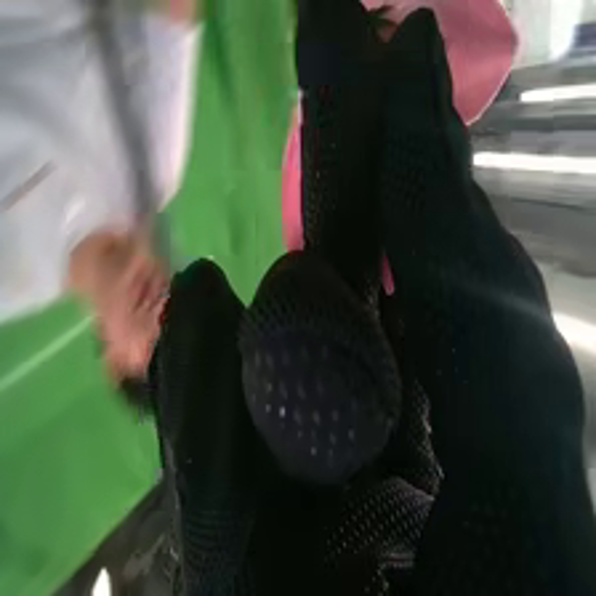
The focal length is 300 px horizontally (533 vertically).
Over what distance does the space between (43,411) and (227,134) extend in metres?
0.89

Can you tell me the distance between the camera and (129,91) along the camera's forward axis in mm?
624

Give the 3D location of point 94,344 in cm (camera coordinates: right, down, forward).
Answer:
(-78.0, 10.2, 112.4)

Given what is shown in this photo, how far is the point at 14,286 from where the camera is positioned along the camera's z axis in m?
0.58

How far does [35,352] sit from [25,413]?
126 mm

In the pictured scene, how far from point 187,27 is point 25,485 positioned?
1090 millimetres

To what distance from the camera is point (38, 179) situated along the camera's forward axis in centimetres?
55.4

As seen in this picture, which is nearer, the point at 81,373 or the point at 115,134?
the point at 115,134

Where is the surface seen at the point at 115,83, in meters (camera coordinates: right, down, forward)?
(-0.376, -0.243, 0.604)

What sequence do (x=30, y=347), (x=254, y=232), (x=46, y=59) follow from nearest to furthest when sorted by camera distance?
(x=46, y=59) → (x=30, y=347) → (x=254, y=232)

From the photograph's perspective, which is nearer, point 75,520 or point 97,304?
point 97,304

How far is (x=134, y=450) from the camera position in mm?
1275

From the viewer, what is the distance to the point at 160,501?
2.64 m

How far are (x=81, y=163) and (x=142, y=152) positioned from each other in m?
0.12

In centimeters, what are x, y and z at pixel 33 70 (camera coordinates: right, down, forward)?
(-45.7, -21.7, 50.9)

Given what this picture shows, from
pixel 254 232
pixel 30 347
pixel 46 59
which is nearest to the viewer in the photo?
pixel 46 59

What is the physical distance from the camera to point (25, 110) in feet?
1.69

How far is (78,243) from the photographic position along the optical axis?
0.64 meters

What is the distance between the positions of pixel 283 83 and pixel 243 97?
7.63 inches

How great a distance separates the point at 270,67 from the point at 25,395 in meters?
1.14

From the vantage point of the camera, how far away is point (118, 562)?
89.62 inches

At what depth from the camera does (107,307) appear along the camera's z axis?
2.110 ft

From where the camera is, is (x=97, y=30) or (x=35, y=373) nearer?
(x=97, y=30)
